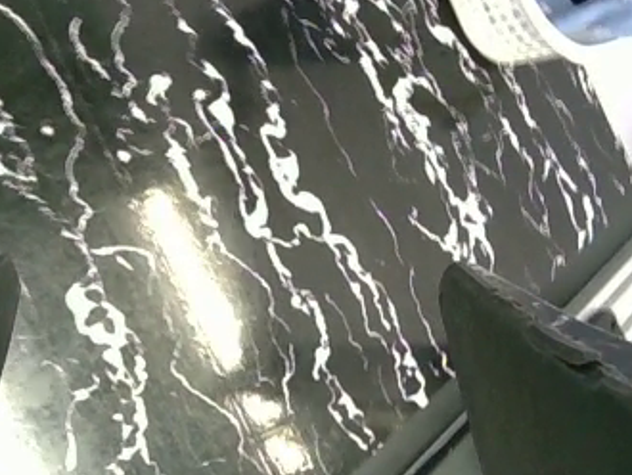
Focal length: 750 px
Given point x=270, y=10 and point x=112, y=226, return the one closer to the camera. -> point x=112, y=226
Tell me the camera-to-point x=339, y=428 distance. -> 51.5 cm
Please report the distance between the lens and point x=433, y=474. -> 55.9 cm
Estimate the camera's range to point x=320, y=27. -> 55.6 cm
